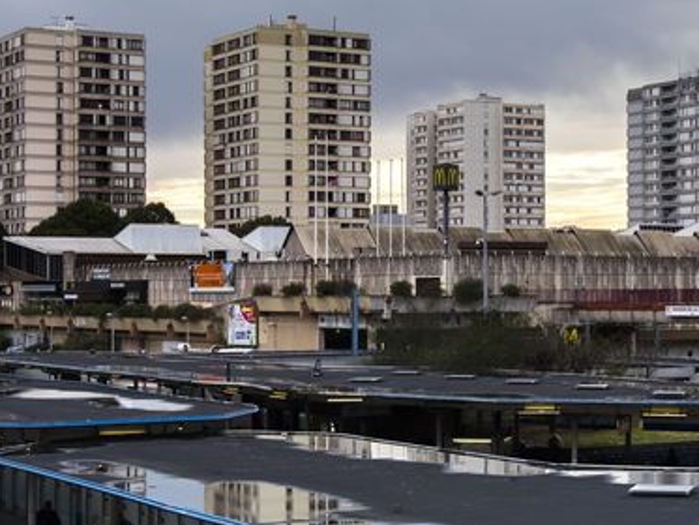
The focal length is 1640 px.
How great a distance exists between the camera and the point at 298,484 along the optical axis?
2320 centimetres

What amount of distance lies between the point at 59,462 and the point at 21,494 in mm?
12094

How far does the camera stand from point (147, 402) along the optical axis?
37.2 metres

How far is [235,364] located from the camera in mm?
61548

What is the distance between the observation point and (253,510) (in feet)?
66.4

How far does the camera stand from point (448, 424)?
44.9 m

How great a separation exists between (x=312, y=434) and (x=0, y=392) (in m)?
12.6

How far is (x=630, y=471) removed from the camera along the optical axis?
24.0 metres

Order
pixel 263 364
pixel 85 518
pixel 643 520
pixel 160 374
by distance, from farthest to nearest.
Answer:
1. pixel 263 364
2. pixel 160 374
3. pixel 85 518
4. pixel 643 520

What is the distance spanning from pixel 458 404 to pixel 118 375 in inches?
661

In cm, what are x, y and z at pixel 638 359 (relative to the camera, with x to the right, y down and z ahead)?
(1269, 426, 7148)

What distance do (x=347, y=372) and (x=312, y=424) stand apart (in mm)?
9007

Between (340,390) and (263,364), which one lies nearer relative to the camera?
(340,390)

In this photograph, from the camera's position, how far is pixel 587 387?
44839mm

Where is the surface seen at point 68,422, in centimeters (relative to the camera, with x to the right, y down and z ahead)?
(-505, 288, 2997)

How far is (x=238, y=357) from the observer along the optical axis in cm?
6982

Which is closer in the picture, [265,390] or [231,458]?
[231,458]

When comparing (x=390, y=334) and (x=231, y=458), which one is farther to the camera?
(x=390, y=334)

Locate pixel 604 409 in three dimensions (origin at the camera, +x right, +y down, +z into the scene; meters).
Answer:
(6.02, 3.48, 38.45)

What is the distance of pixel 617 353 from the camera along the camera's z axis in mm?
73582

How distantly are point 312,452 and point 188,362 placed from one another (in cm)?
3704

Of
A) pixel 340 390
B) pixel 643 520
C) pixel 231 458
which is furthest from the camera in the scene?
pixel 340 390

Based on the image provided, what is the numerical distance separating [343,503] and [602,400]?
18.1 metres
